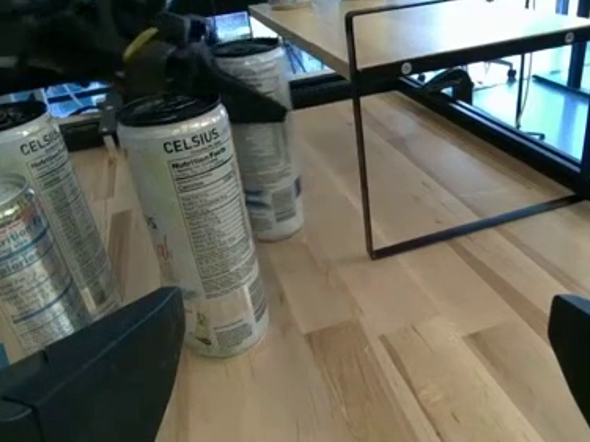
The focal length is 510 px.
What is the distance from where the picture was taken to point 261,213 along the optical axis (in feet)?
1.386

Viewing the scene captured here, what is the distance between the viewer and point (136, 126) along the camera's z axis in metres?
0.252

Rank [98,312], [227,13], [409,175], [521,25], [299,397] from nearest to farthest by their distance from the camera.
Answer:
[299,397]
[98,312]
[521,25]
[409,175]
[227,13]

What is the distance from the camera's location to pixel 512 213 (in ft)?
1.382

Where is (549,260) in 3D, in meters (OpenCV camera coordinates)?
(0.187, 0.029, 0.361)

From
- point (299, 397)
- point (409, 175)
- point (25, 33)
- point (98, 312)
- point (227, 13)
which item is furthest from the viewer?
point (227, 13)

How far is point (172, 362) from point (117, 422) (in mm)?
21

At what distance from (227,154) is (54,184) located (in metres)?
0.106

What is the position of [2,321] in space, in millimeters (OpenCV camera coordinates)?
(-141, 49, 255)

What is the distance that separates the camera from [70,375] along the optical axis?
2.62 inches

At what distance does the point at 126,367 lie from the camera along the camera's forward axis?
3.09 inches

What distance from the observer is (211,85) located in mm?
350

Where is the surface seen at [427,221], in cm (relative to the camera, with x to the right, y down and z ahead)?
(11.4, 0.0, 43.2)

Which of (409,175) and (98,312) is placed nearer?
(98,312)

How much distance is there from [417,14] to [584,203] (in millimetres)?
222

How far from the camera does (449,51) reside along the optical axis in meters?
0.338

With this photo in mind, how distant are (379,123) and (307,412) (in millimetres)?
451

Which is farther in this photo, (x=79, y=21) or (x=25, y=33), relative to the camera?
(x=79, y=21)

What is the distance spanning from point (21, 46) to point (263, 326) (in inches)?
8.93

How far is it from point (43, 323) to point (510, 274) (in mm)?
296

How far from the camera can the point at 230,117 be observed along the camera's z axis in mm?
371

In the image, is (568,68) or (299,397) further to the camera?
(568,68)

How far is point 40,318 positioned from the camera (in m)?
0.262
